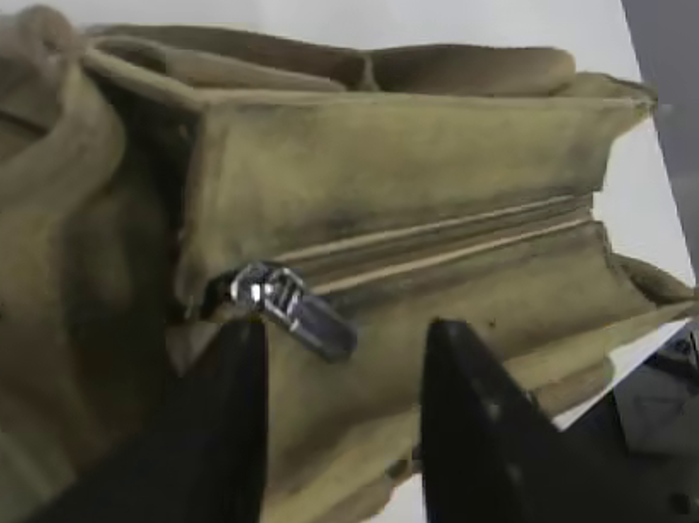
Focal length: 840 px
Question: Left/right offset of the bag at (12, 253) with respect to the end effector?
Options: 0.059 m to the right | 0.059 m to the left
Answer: 0.059 m to the left

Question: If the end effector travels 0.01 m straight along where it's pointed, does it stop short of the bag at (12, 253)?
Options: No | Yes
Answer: Yes

